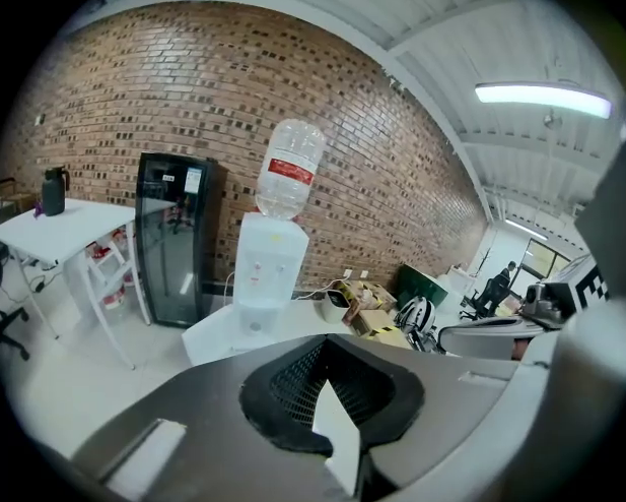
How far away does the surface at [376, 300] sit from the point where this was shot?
About 138.1 centimeters.
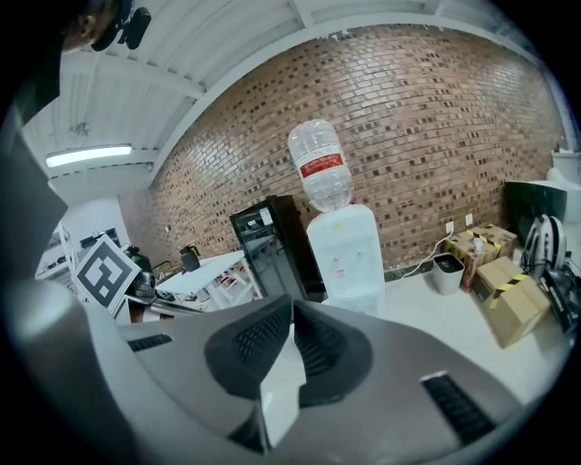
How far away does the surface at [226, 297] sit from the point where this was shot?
About 77.9 centimeters.
